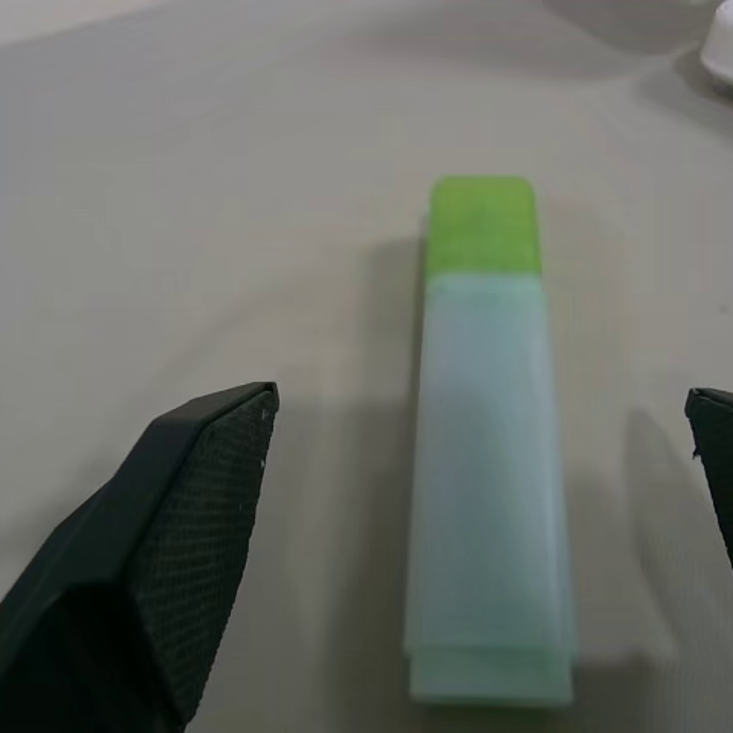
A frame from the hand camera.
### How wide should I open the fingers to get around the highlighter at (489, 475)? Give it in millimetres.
24 mm

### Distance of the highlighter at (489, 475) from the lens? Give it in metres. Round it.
0.09 m

